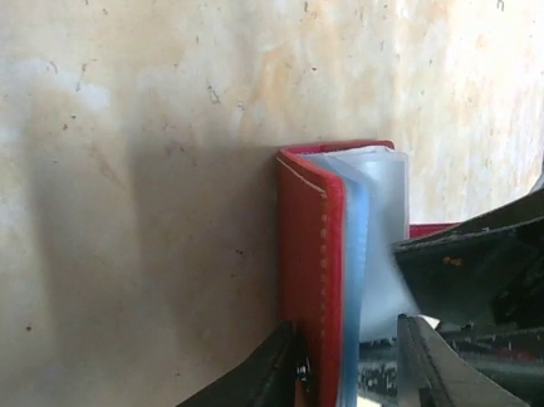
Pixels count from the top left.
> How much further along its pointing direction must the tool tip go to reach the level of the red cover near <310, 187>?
The red cover near <310, 187> lies ahead of the gripper tips, along the gripper axis, by 2.0 centimeters.
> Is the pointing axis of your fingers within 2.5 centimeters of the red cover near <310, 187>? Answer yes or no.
No
